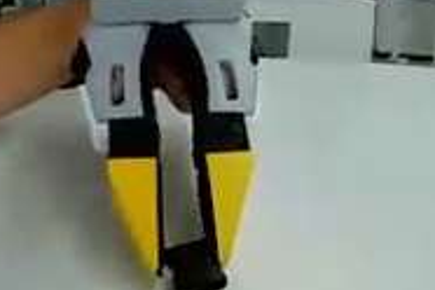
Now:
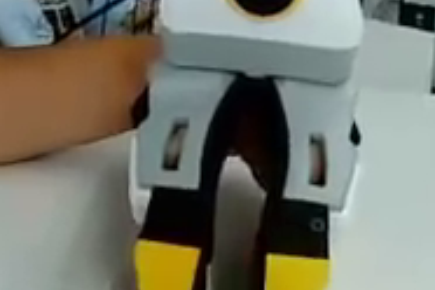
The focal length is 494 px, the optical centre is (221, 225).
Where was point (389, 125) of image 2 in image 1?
[322, 93]
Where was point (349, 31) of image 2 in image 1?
moved
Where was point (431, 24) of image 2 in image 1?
out of view
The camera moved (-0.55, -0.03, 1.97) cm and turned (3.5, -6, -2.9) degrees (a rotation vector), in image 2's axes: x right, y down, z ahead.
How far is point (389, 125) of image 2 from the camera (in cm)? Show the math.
In image 1: (322, 93)
Lens distortion: too large to triangulate
Estimated depth ≈ 44.5 cm
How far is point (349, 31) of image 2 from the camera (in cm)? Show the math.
In image 1: it moved, so can't triangulate
Estimated depth ≈ 15.3 cm
